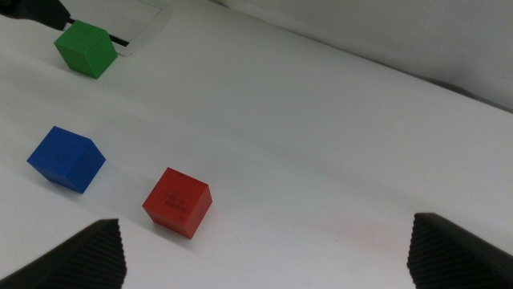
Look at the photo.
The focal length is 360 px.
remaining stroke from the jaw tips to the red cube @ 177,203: 0.23 m
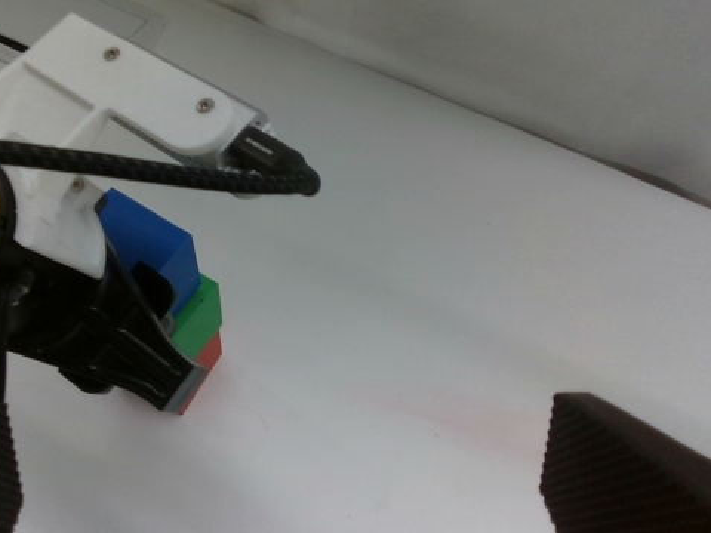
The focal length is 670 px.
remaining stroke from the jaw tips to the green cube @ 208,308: 0.25 m
